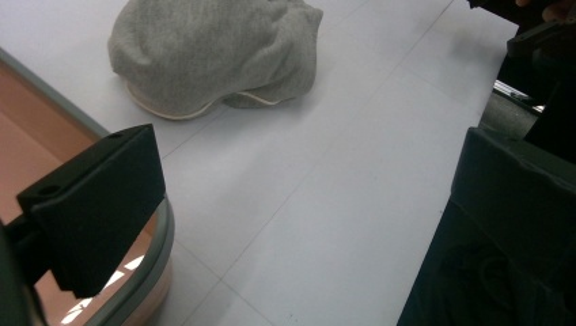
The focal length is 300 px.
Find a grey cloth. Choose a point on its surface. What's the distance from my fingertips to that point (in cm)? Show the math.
Where the fingertips would meet: at (301, 150), depth ~ 10.8 cm
Grey cloth: at (200, 50), depth ~ 19.3 cm
Forward = object depth - fingertip depth = 19.3 - 10.8 = 8.5 cm
Right of the fingertips ~ -6.2 cm
Down from the fingertips ~ -6.9 cm
Distance = sqrt(forward**2 + right**2 + down**2) = sqrt(8.5**2 + (-6.2)**2 + (-6.9)**2) = 12.6 cm
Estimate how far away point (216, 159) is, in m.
0.233
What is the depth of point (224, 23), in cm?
19.3
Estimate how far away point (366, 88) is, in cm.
31.3
